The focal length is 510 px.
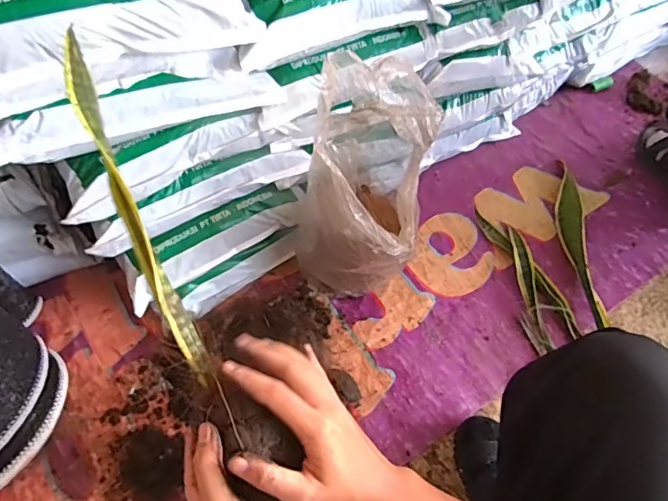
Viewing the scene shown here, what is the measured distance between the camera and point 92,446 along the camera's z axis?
77.5 centimetres

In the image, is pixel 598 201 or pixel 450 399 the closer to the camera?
pixel 450 399

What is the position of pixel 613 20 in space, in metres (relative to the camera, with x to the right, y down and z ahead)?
(0.622, -0.511, 1.099)

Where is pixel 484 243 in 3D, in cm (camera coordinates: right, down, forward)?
(29.5, -1.3, 98.4)

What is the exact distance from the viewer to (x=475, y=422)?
748mm

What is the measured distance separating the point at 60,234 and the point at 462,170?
2.567ft

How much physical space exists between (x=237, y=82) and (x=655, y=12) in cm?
105.2

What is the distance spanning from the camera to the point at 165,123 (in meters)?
0.692

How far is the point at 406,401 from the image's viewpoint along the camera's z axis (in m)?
0.813

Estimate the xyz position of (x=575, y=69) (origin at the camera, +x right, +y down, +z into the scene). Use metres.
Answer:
(0.567, -0.424, 1.162)

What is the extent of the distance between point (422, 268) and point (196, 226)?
414mm

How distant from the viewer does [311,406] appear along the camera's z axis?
361mm

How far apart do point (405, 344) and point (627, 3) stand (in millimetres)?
898

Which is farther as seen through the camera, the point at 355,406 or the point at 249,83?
the point at 355,406

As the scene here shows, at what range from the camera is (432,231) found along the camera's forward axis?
3.315ft

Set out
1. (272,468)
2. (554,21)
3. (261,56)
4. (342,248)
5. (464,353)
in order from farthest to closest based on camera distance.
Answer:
(554,21) → (464,353) → (342,248) → (261,56) → (272,468)

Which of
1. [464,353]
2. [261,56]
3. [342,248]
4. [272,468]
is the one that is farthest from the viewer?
[464,353]

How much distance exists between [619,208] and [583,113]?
274mm

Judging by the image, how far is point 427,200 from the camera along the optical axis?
3.477 ft

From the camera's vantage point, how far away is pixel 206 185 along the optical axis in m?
0.791

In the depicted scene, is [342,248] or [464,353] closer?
[342,248]

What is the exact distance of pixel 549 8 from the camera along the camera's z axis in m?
0.949

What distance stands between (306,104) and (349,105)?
0.087 meters
